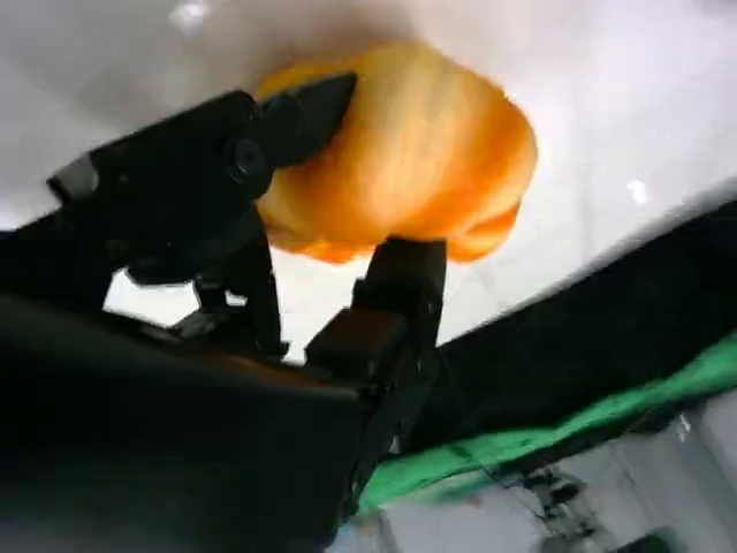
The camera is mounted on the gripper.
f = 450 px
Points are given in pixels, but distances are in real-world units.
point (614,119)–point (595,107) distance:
0.022 metres
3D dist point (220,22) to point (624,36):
0.179 metres
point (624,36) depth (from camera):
0.206 metres
